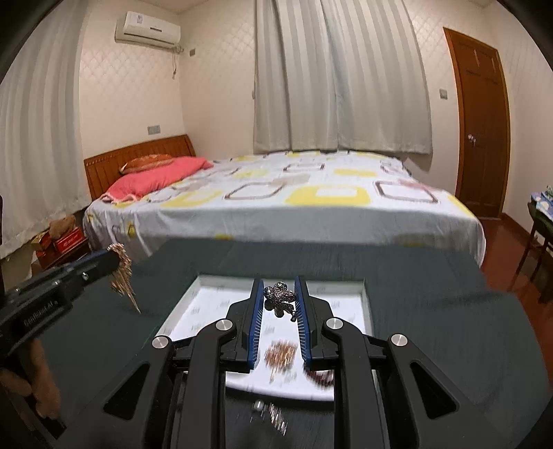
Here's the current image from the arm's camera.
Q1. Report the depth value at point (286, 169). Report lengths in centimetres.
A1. 117

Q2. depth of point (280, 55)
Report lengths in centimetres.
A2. 144

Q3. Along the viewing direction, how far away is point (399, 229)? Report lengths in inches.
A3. 20

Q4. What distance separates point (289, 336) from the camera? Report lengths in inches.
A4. 12

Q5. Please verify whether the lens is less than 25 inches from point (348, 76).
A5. No

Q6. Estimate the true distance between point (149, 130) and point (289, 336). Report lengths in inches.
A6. 85

